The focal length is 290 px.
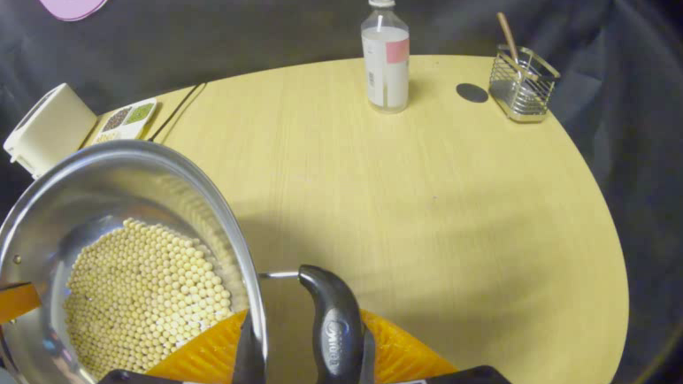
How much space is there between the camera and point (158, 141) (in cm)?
42.2

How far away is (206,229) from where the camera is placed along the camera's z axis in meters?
0.167

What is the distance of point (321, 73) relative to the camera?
48.4 cm

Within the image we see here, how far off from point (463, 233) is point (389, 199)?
0.299 ft

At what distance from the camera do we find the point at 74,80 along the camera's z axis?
1.259 ft

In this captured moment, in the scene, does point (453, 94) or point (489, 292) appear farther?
point (453, 94)

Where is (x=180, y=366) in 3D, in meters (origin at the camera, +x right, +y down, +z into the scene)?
(-0.053, 0.071, 0.070)

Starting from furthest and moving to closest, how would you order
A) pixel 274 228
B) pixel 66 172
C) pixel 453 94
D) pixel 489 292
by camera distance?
pixel 453 94 > pixel 274 228 > pixel 489 292 > pixel 66 172

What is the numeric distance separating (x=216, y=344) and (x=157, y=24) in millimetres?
575

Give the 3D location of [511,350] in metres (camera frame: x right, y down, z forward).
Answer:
(0.170, 0.166, 0.193)

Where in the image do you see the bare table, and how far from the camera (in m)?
(439,215), 0.293 m

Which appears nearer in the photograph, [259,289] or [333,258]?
[259,289]

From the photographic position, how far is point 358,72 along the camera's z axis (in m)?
0.473

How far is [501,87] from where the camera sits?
14.36 inches

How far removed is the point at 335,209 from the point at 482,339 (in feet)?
0.722

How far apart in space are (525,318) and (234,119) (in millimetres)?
501

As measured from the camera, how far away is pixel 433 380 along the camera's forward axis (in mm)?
66

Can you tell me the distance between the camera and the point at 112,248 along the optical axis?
179 mm
